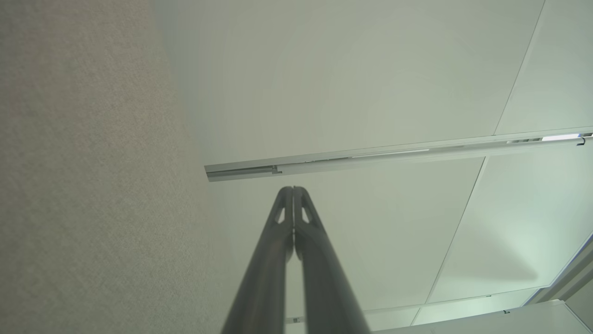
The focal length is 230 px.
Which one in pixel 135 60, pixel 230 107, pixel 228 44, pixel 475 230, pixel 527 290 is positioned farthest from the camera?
pixel 527 290

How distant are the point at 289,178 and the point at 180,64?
47.3 centimetres

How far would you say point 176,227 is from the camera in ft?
0.941

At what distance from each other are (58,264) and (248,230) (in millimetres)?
805

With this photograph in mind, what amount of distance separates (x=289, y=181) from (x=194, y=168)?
0.473 meters

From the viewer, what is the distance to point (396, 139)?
77.7cm

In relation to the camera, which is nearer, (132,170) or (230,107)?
(132,170)

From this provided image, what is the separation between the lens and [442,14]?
1.912 feet

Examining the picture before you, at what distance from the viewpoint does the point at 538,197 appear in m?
1.008

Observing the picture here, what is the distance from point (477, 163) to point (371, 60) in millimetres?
623

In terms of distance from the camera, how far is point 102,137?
18.3cm

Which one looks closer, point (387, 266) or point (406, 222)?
point (406, 222)

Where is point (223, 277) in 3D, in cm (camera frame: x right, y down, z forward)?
(-15.4, 21.0, 45.3)

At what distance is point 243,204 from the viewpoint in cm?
85.5

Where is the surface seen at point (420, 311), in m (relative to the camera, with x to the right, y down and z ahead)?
(0.797, 0.905, 1.443)

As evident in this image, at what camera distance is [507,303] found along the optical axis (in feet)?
4.850

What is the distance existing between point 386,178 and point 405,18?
0.516 metres

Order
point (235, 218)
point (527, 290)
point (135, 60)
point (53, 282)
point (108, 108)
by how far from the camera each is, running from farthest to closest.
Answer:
point (527, 290)
point (235, 218)
point (135, 60)
point (108, 108)
point (53, 282)

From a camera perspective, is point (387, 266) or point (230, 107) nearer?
point (230, 107)

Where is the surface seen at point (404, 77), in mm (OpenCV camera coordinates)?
(312, -285, 665)

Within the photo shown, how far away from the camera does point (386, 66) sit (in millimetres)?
644

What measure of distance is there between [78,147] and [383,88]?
2.311 feet

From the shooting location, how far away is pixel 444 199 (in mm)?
953
